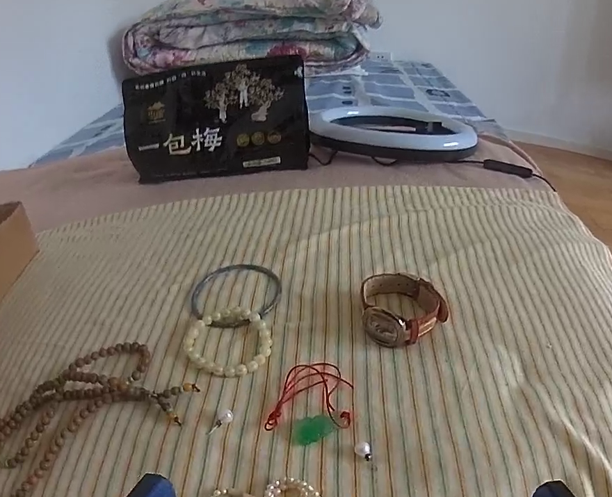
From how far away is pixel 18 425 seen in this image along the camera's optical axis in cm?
23.3

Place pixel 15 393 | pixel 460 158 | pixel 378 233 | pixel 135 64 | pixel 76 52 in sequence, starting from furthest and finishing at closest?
pixel 135 64 > pixel 76 52 > pixel 460 158 > pixel 378 233 > pixel 15 393

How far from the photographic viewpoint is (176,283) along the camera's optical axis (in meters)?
0.35

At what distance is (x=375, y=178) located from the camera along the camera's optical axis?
51.3 cm

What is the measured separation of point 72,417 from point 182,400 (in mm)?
81

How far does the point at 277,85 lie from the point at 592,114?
1.73 meters

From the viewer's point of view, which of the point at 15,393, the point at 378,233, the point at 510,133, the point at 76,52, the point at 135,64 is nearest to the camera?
the point at 15,393

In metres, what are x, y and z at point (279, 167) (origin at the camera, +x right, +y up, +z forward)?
(-0.035, 0.104, 0.542)

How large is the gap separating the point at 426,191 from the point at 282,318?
0.815ft

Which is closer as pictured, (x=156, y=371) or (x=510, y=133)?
(x=156, y=371)

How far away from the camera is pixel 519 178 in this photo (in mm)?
526

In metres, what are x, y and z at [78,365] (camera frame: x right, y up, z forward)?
(-0.166, -0.074, 0.268)

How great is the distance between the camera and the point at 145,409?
0.799ft

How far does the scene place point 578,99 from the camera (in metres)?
1.54

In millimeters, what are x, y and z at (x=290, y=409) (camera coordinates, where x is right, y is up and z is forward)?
(-10, -94, 240)

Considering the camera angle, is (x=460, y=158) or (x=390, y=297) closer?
(x=390, y=297)

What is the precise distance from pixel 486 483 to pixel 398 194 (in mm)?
328

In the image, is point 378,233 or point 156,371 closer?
point 156,371

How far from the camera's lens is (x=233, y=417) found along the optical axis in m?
0.23

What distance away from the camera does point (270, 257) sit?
0.37 m

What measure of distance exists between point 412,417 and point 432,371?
39 mm

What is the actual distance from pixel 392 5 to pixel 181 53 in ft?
2.72

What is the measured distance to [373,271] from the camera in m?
0.34
